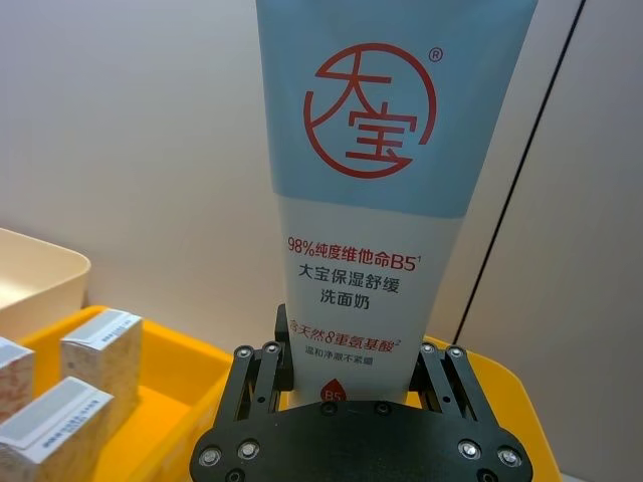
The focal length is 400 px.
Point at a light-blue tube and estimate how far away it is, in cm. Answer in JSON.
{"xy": [385, 89], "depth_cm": 9.8}
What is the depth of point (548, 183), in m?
0.39
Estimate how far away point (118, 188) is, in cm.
48.1
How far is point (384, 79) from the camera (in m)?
0.10
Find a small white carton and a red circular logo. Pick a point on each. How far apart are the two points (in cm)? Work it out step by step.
Small white carton: pixel (52, 441), depth ≈ 22.1 cm
Red circular logo: pixel (383, 128), depth ≈ 10.2 cm
Offset across the image ≈ 22.1 cm
Depth offset = 22.1 − 10.2 = 11.9 cm
Distance = √(offset across the image² + depth offset²) = √(22.1² + 11.9²) = 25.1 cm
